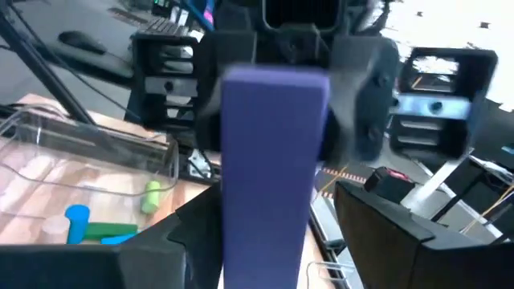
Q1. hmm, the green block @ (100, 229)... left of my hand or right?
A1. Left for the green block @ (100, 229).

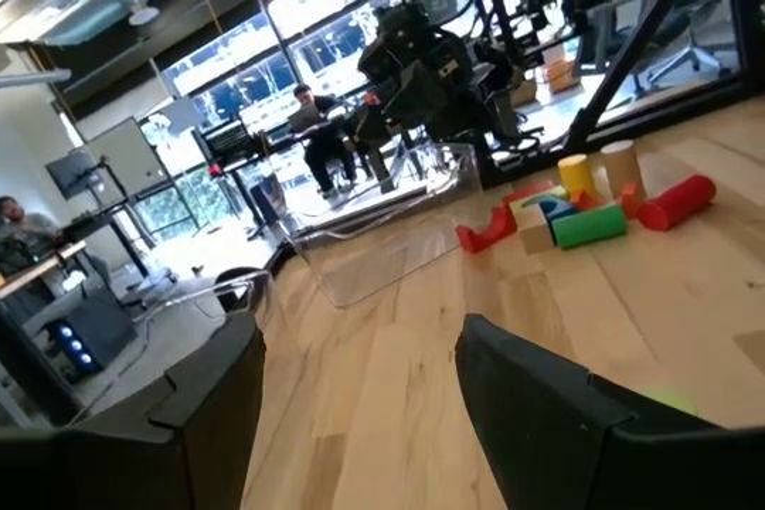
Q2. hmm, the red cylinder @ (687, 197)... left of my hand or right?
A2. Right for the red cylinder @ (687, 197).

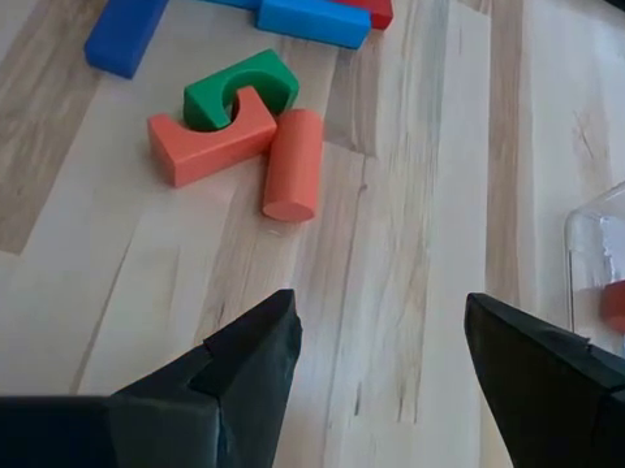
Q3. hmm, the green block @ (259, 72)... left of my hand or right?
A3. Left for the green block @ (259, 72).

